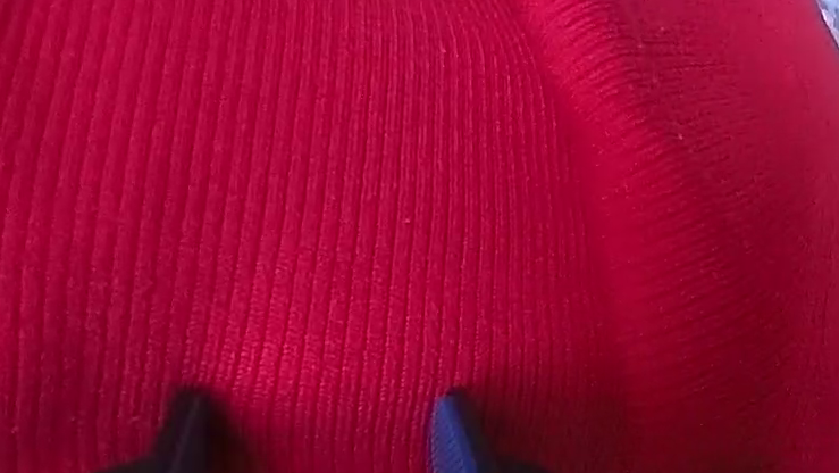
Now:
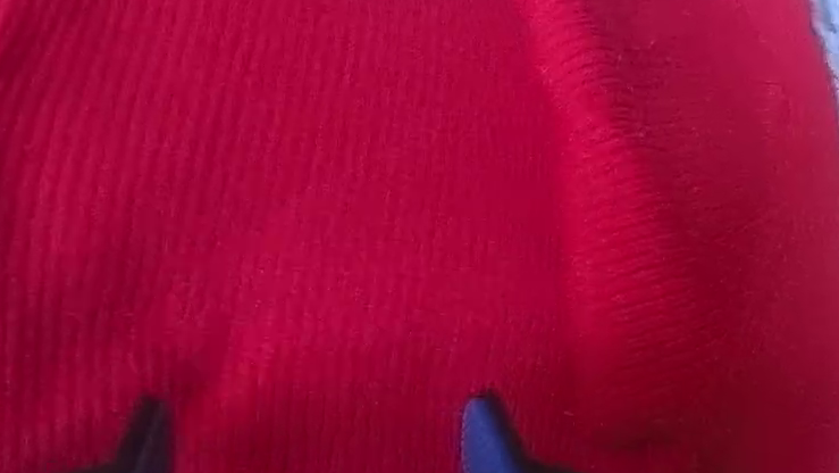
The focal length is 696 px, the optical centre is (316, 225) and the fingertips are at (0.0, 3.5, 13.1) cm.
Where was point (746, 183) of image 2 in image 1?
[778, 178]
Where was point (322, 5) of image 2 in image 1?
[285, 13]
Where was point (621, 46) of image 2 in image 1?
[638, 34]
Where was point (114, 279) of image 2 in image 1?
[52, 373]
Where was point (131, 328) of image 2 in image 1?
[78, 435]
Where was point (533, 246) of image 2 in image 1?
[563, 272]
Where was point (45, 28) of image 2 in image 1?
out of view
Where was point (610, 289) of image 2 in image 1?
[654, 309]
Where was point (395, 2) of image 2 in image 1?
[370, 5]
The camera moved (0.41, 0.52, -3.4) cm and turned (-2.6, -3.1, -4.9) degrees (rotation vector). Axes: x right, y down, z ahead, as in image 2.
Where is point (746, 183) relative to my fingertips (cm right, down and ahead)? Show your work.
Match in image 1: (778, 178)
Lens distortion: too large to triangulate
Depth by eye ≈ 18.0 cm
Right of the camera ≈ 12.9 cm
Down from the camera ≈ -1.3 cm
Offset = (right, down, depth) − fingertips = (12.9, -1.3, 18.0) − (0.0, 3.5, 13.1) = (12.9, -4.8, 4.9) cm
Between the fingers? no
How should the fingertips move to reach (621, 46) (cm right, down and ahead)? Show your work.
Match in image 1: (638, 34)
Lens distortion: large, but it has little effect on this depth
Corrected for the turn = (638, 34) rotated by (2.6, 3.1, 4.9) degrees = (707, 25)
Shift in x = 707 − 621 = 86 px
Pixels from centre = 707 − 316 = 391 px
Depth = (focal length × move right − pixels from centre × move ahead) ÷ shift = (696 × 0.41 − 391 × (-3.4)) ÷ 86 = (285.36 − (-1329.4)) ÷ 86 = 1614.76 ÷ 86 = 18.8 cm
Right of the camera ≈ 9.1 cm
Down from the camera ≈ -5.3 cm
Offset = (right, down, depth) − fingertips = (9.1, -5.3, 18.8) − (0.0, 3.5, 13.1) = (9.1, -8.8, 5.7) cm
Between the fingers? no
